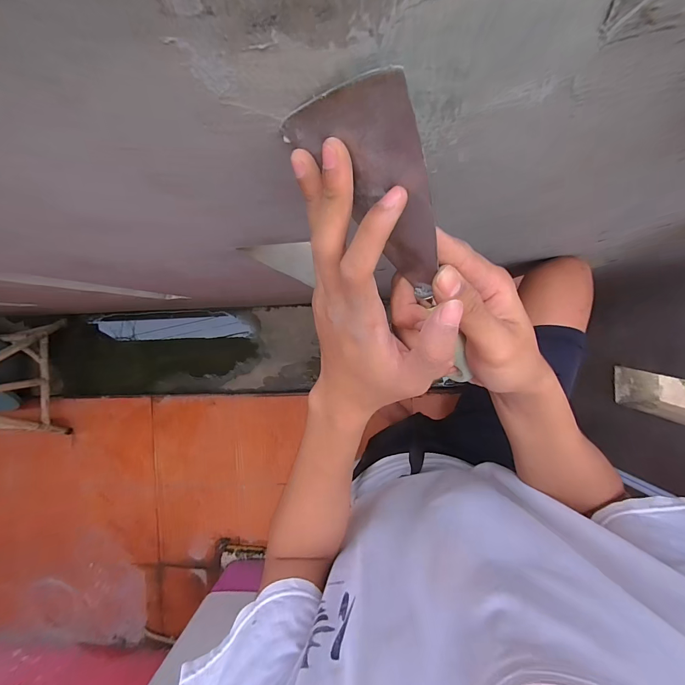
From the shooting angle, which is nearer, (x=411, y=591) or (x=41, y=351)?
(x=411, y=591)

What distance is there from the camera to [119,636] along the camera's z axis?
184.0 centimetres

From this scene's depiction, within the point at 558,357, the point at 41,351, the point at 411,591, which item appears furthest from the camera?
the point at 41,351

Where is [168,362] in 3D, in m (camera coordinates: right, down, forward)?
(-0.865, 0.096, 1.727)

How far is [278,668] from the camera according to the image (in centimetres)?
25.1

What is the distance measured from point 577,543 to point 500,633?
10.4cm

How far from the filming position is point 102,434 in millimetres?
1702

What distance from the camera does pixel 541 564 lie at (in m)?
0.271

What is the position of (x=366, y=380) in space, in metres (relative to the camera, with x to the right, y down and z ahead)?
(0.016, 0.025, 0.230)

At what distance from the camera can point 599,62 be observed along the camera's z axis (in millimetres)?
134

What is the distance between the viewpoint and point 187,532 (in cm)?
178.4

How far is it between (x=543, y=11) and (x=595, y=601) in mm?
318

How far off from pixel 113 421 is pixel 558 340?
1877mm

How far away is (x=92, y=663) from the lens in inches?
67.56

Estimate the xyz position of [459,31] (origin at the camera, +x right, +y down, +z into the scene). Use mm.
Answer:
(40, -106, 115)

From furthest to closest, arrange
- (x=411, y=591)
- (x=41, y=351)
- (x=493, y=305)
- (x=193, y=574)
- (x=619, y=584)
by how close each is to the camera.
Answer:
(x=193, y=574), (x=41, y=351), (x=411, y=591), (x=619, y=584), (x=493, y=305)

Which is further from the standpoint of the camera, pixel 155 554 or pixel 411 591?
pixel 155 554

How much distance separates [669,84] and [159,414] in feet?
6.391

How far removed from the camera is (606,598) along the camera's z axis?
23.0cm

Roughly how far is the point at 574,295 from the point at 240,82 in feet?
1.868

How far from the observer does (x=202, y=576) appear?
175.6cm

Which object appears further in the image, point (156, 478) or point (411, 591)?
point (156, 478)

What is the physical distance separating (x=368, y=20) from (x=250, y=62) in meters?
0.045
